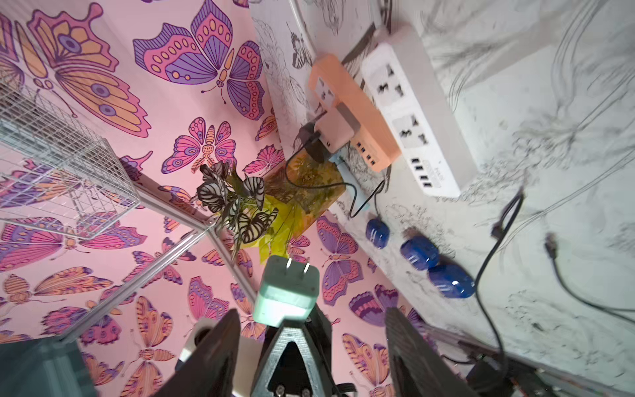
Up-down offset from the TCP line to the orange power strip @ (333, 87), per the wrist camera?
Around 75 millimetres up, I think.
From the tips of the fingers, how far is it to the pale green USB adapter @ (289, 284)?
roughly 63 millimetres
distance from camera to the orange power strip @ (333, 87)?
That's 286 millimetres.
Is the orange power strip @ (333, 87) found on the right side of the jaws from the camera's view? Return a boolean.
True
